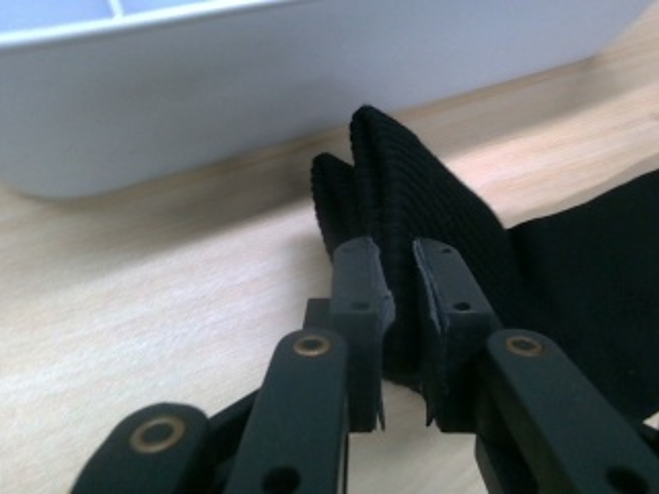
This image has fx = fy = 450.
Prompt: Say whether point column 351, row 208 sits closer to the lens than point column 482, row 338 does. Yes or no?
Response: No.

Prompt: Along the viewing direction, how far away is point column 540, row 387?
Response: About 6.0 centimeters.

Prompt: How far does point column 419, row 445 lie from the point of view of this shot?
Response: About 15.2 centimeters.

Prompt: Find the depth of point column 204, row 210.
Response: About 16.8 centimeters.

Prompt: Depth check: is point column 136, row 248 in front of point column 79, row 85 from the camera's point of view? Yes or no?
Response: No.

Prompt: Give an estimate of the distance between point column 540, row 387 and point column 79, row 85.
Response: About 11.6 centimeters.

